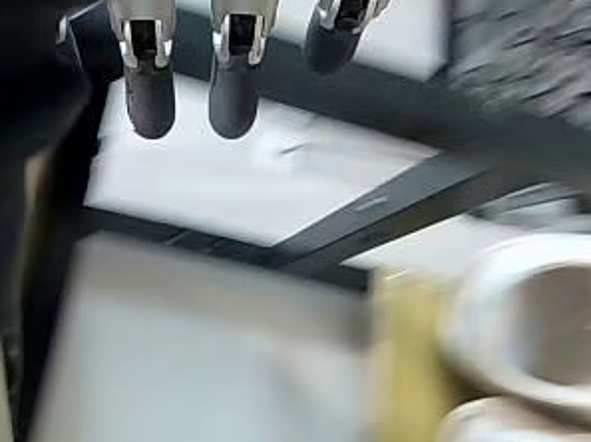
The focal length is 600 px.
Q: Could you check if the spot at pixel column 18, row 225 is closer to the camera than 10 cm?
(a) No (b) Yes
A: b
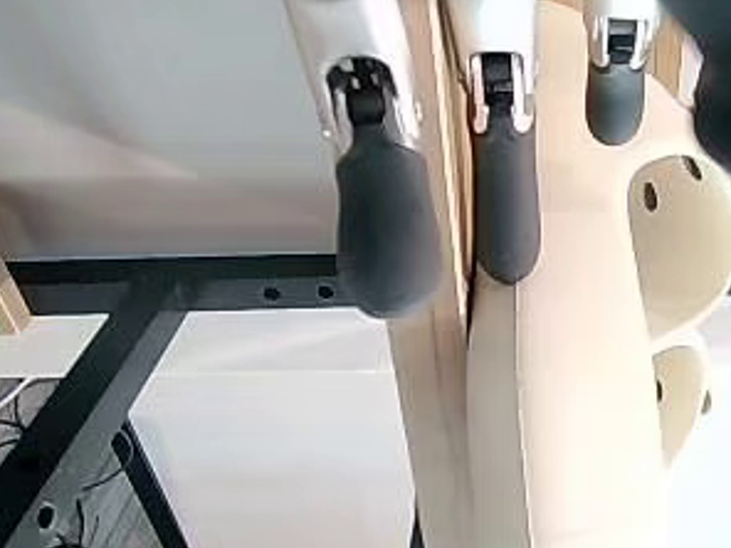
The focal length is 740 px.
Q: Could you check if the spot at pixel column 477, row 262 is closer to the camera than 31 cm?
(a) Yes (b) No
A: a
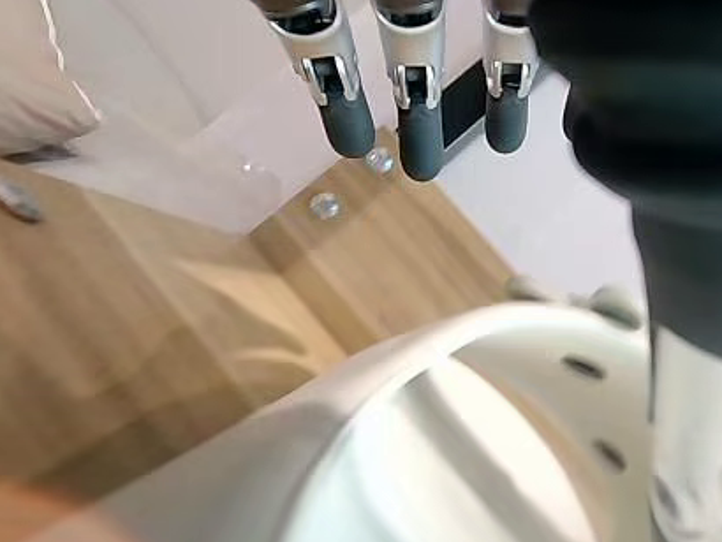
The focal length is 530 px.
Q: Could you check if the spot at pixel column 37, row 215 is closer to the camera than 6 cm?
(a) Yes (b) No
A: b
